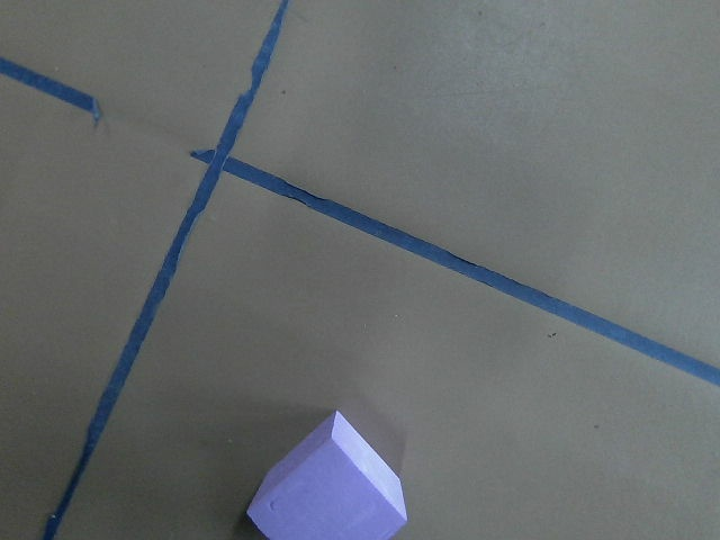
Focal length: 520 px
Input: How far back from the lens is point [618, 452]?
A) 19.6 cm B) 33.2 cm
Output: B
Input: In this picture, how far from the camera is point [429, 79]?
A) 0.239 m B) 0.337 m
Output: B
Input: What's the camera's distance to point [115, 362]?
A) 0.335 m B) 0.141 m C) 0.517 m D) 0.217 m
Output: A
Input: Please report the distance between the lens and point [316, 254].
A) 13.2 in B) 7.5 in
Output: A
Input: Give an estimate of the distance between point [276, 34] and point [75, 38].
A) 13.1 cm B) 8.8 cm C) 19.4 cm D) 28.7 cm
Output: A
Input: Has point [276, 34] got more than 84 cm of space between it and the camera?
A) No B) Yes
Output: A
